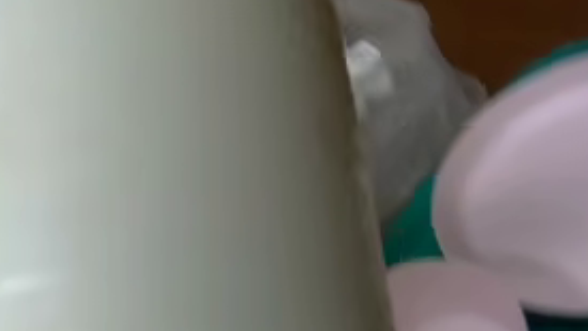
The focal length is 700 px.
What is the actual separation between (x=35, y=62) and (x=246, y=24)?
2.6 centimetres

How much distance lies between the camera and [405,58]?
48.6 centimetres

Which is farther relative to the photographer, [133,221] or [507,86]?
[507,86]

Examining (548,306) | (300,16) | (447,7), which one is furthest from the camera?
(447,7)

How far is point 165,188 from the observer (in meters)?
0.07

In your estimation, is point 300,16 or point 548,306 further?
point 548,306

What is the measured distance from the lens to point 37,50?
0.244 feet

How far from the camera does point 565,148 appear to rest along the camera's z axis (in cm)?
48.5

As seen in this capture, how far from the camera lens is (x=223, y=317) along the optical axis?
0.07 metres

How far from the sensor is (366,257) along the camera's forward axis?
0.277ft

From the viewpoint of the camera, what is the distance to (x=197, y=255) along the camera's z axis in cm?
6.7

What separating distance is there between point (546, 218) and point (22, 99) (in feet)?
1.40

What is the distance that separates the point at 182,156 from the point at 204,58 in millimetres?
13

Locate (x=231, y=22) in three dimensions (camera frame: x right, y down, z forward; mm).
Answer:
(-7, -17, 83)

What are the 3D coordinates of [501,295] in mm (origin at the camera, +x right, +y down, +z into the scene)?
(112, 73, 422)

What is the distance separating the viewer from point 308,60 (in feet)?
0.29

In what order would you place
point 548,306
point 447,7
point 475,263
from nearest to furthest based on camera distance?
point 548,306 < point 475,263 < point 447,7

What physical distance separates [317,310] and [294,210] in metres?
0.01

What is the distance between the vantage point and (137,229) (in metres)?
0.07

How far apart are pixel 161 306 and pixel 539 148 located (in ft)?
1.51

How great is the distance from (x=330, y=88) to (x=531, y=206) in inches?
15.92

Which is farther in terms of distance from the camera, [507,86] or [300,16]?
[507,86]

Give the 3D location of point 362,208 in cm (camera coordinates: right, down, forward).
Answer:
(0.8, 0.5, 8.8)
